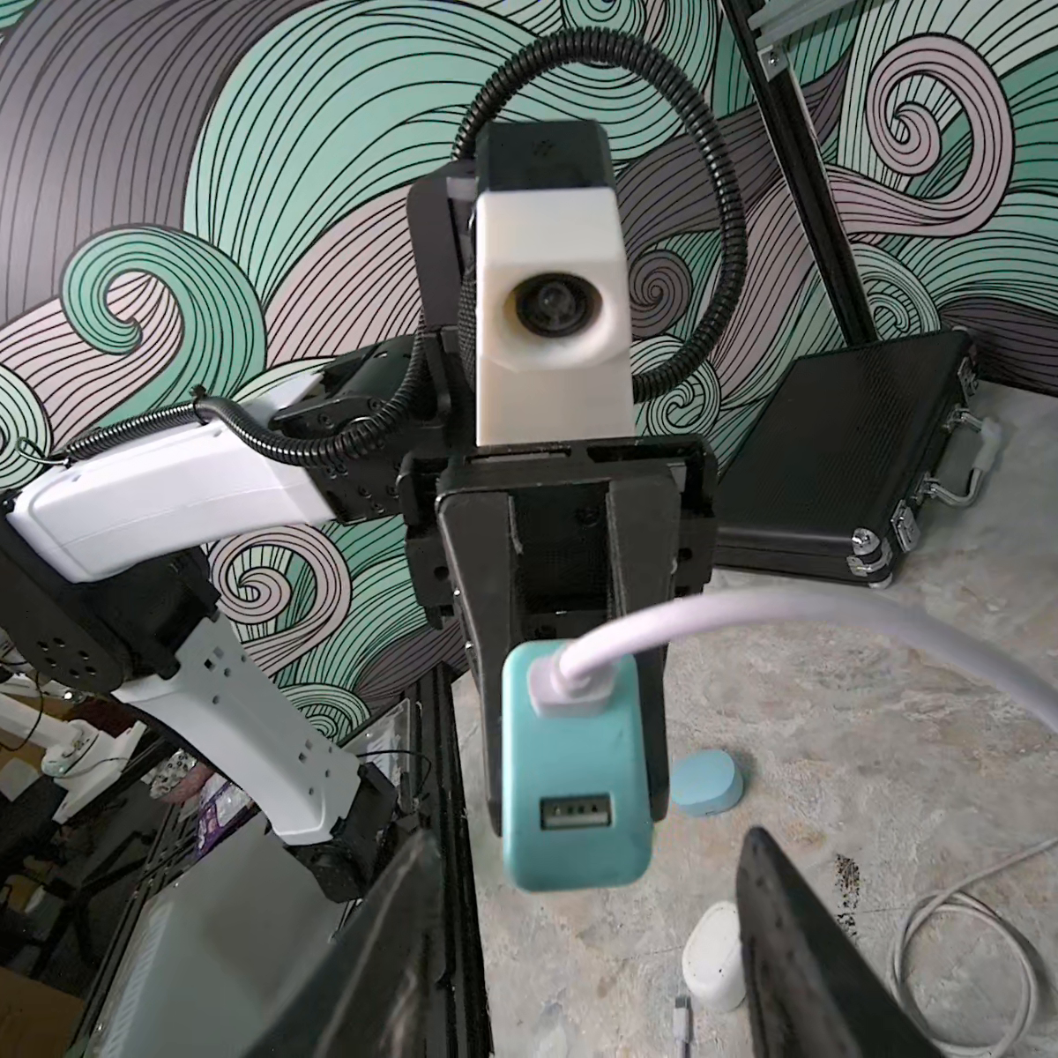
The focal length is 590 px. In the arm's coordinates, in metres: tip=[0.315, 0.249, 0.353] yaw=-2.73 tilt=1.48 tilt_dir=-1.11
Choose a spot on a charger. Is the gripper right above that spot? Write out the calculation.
Charger: at (573, 778)
Spot straight below the gripper: (588, 873)
Error right in the picture ≈ 0.001 m
Error up in the picture ≈ 0.010 m
Picture right, in the arm's axes = (cos(yaw), sin(yaw)) = (cos(-2.73), sin(-2.73)) = (-0.916, -0.400)
Picture up, in the arm's axes = (-sin(yaw), cos(yaw)) = (0.400, -0.916)
Move = error right × picture right + error up × picture up = 0.001 × (-0.916, -0.400) + 0.010 × (0.400, -0.916) = (0.003, -0.010) m
Target = tip + move = (0.315, 0.249) + (0.003, -0.010) = (0.318, 0.239) m
Distance to move = √(0.003² + (-0.010)²) = 0.010 m
Lined up (within 0.02 m)? 0.010 < 0.02, so yes
